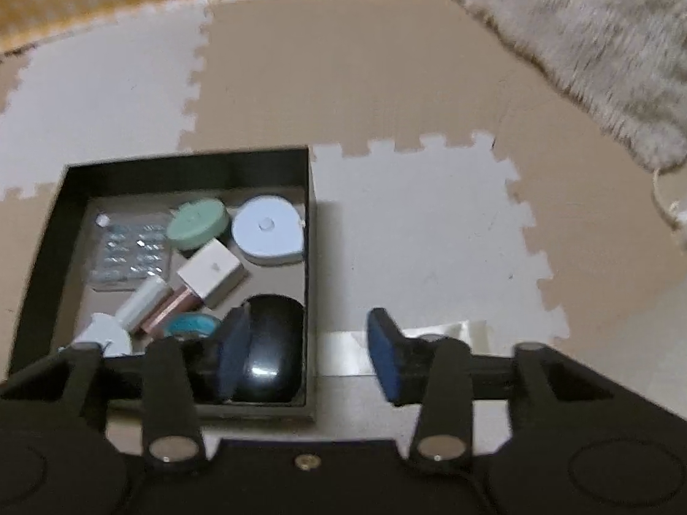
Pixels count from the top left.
For the green round tin, the width is 5.1 centimeters.
Given the white round case and the black mouse, the farther one from the lens is the white round case.
Measured in 3D, the distance from the white cube box at <209, 274> to the black open box at <43, 251> is 12.8 centimeters.
